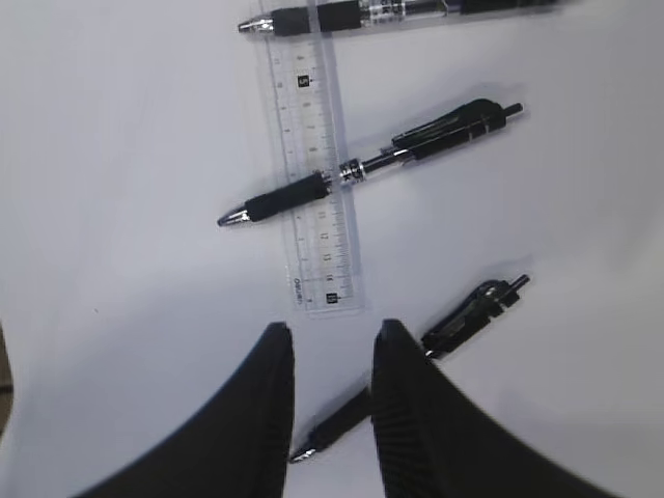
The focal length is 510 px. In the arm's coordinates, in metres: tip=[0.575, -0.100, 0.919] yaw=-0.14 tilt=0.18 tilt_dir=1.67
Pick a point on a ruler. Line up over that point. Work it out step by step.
Ruler: at (303, 103)
Spot straight below the gripper: (335, 217)
Error right in the image ≈ -0.015 m
Error up in the image ≈ 0.053 m
Image right, in the arm's axes = (cos(yaw), sin(yaw)) = (cos(-0.14), sin(-0.14)) = (0.990, -0.140)
Image up, in the arm's axes = (-sin(yaw), cos(yaw)) = (0.140, 0.990)
Move = error right × image right + error up × image up = -0.015 × (0.990, -0.140) + 0.053 × (0.140, 0.990) = (-0.007, 0.055) m
Goal = tip + move = (0.575, -0.100) + (-0.007, 0.055) = (0.568, -0.045) m
Distance to move = √((-0.007)² + 0.055²) = 0.055 m
Already lined up (within 0.02 m)? 0.055 ≥ 0.02, so no
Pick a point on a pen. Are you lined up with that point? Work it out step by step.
Pen: at (494, 296)
Spot straight below the gripper: (335, 217)
Error right in the image ≈ 0.074 m
Error up in the image ≈ -0.034 m
Image right, in the arm's axes = (cos(yaw), sin(yaw)) = (cos(-0.14), sin(-0.14)) = (0.990, -0.140)
Image up, in the arm's axes = (-sin(yaw), cos(yaw)) = (0.140, 0.990)
Move = error right × image right + error up × image up = 0.074 × (0.990, -0.140) + (-0.034) × (0.140, 0.990) = (0.068, -0.044) m
Goal = tip + move = (0.575, -0.100) + (0.068, -0.044) = (0.643, -0.144) m
Distance to move = √(0.068² + (-0.044)²) = 0.081 m
Lined up (within 0.02 m)? 0.081 ≥ 0.02, so no
